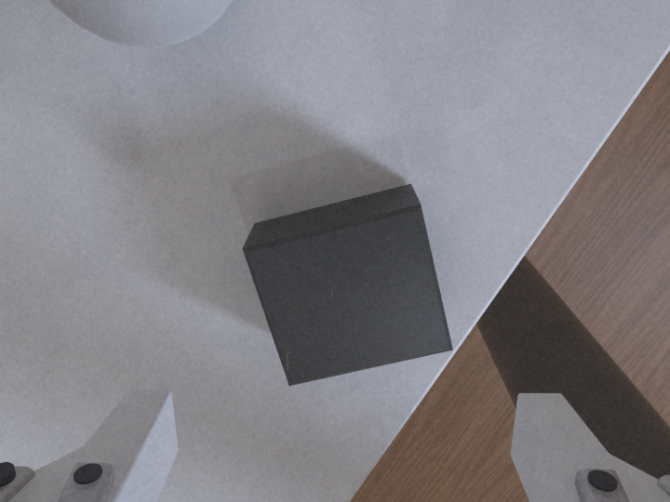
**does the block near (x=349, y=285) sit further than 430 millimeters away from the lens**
no

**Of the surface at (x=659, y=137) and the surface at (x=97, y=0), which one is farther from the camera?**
the surface at (x=659, y=137)

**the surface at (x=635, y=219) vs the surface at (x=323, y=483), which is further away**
the surface at (x=635, y=219)

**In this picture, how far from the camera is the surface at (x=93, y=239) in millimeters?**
approx. 203 millimeters

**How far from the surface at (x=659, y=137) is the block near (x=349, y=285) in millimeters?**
approx. 1109 millimeters

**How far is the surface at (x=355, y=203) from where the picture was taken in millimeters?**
approx. 189 millimeters

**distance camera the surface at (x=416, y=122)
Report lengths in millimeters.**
approx. 188 millimeters

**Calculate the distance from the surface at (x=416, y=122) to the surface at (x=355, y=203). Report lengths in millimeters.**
approx. 33 millimeters

